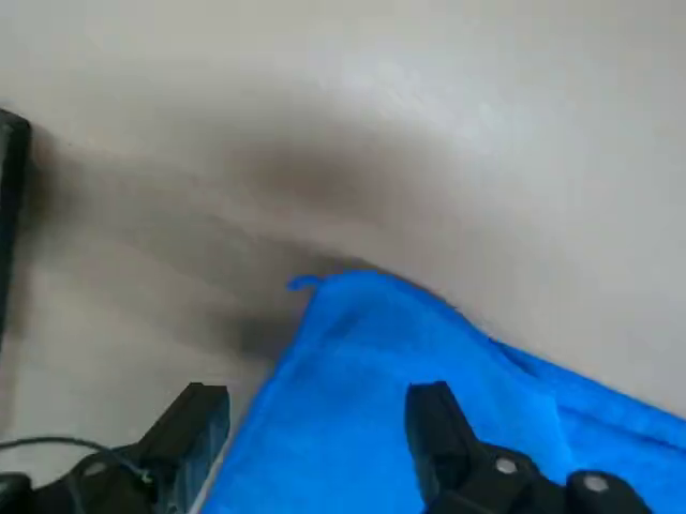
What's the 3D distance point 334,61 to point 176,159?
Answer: about 0.093 m
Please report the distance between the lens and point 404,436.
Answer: about 0.248 m
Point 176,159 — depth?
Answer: about 0.210 m
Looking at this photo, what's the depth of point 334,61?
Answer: about 0.192 m
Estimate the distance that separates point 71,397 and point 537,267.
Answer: about 0.288 m
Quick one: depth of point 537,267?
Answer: about 0.215 m
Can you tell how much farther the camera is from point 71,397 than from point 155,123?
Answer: about 0.053 m
